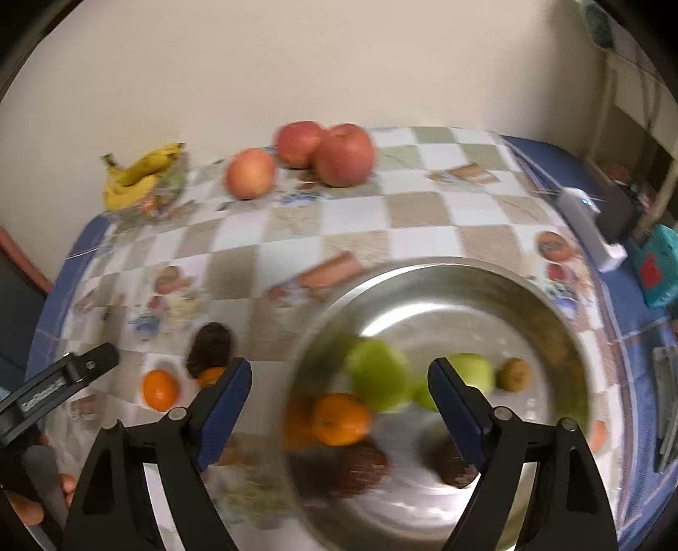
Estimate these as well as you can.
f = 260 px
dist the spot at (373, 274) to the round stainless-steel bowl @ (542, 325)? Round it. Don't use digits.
Fourteen centimetres

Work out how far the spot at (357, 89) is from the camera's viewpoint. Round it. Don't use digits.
Thirty-two centimetres

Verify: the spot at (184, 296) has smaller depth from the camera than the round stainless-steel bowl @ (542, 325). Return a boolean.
False

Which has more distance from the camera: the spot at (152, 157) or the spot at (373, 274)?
The spot at (152, 157)

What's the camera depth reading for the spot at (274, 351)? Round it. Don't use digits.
Twenty-one centimetres

